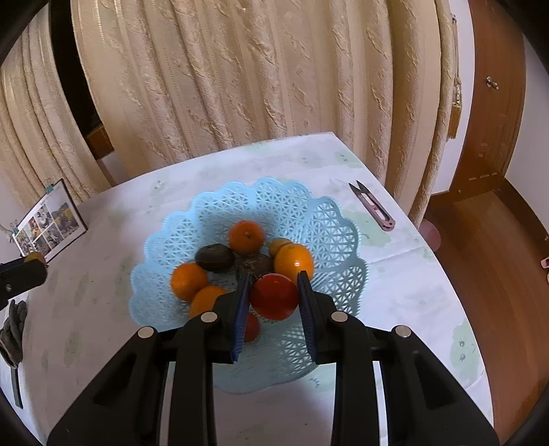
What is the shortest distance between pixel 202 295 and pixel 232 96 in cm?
60.3

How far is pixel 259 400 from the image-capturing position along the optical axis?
0.424 feet

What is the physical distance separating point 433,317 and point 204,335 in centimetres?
20.3

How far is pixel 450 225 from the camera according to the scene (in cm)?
100.6

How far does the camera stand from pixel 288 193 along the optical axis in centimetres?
22.8

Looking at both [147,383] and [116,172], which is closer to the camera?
[147,383]

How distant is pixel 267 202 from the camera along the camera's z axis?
0.793 ft

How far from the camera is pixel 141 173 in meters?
0.599

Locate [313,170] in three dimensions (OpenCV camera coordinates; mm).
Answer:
(67, -88, 329)

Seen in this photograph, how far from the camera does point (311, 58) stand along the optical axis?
0.483 m

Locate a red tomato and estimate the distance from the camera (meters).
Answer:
[273, 296], 0.108 meters

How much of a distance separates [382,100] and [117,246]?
0.771 m

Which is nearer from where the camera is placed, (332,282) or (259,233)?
(332,282)

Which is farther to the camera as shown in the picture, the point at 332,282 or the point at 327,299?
the point at 332,282

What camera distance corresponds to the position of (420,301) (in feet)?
0.527

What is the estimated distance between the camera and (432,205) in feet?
3.549

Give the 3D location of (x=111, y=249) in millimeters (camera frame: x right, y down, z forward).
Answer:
(-279, 42, 288)

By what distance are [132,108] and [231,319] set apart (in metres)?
0.696
